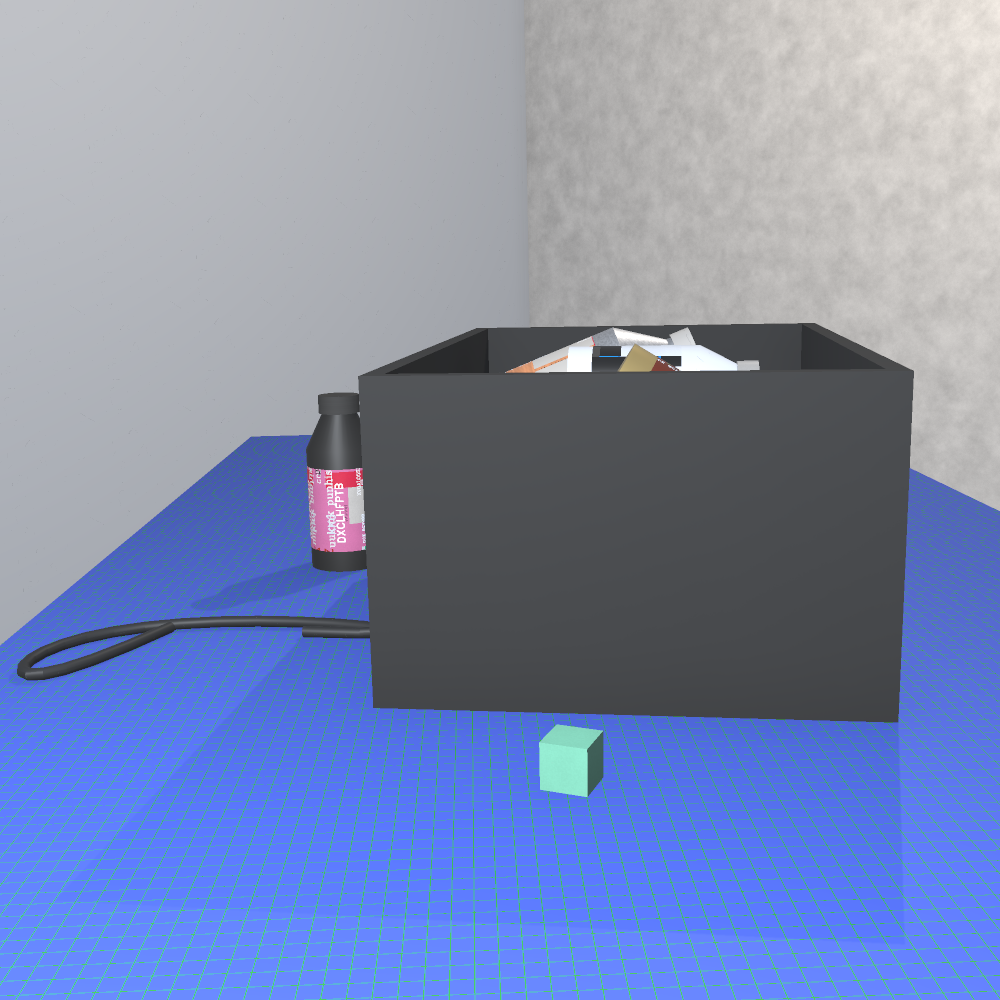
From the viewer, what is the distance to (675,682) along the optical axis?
1.965 feet

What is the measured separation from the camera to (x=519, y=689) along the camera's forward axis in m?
0.610

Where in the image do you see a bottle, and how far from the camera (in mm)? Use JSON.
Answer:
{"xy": [336, 485], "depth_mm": 882}

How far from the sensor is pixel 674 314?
3618mm

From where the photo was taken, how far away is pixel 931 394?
303.9 centimetres

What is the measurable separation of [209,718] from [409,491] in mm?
154

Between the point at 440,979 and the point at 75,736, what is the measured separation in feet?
0.926

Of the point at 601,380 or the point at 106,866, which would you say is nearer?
the point at 106,866

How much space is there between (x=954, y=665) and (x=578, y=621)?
223 mm

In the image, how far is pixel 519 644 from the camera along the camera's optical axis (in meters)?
0.606

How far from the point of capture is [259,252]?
11.091 feet

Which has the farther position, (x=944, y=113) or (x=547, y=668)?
(x=944, y=113)

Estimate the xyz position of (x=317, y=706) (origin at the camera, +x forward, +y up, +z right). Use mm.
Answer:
(627, -106, -94)

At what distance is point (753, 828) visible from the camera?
1.588 ft

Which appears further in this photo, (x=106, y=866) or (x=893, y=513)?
(x=893, y=513)

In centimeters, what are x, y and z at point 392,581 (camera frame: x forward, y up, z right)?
(60.8, -4.1, -5.4)

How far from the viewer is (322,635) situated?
737mm

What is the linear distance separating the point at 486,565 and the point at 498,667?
5.3 cm
